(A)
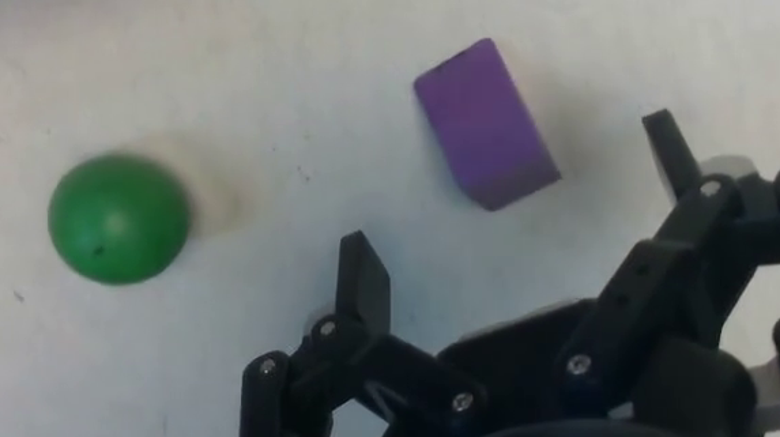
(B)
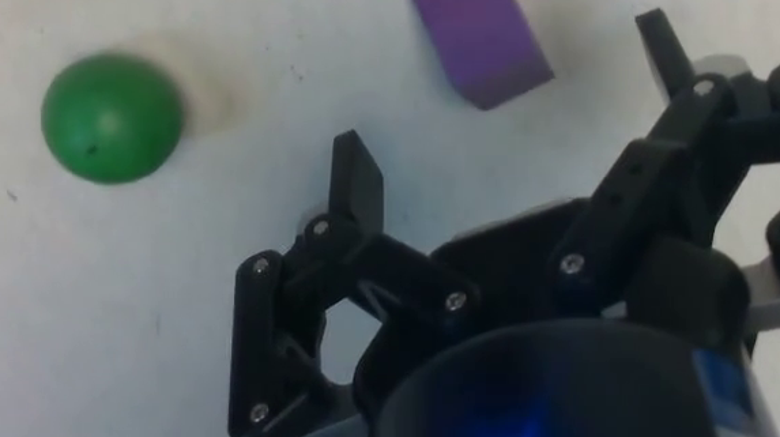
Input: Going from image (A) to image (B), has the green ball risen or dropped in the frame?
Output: risen
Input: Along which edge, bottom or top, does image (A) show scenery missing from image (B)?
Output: top
